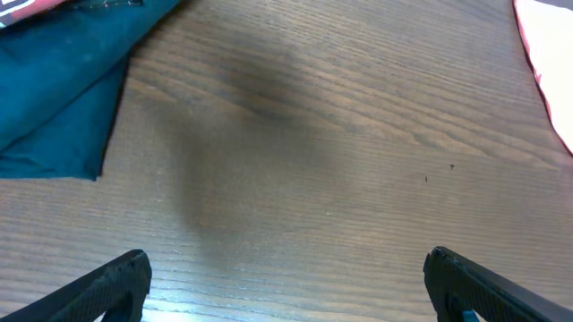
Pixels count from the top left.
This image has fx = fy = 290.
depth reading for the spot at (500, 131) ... 0.34 meters
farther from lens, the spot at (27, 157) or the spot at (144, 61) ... The spot at (144, 61)
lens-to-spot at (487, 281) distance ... 0.07 meters
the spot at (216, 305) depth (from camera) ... 0.23 meters
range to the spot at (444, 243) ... 0.29 meters
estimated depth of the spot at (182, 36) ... 0.27 meters
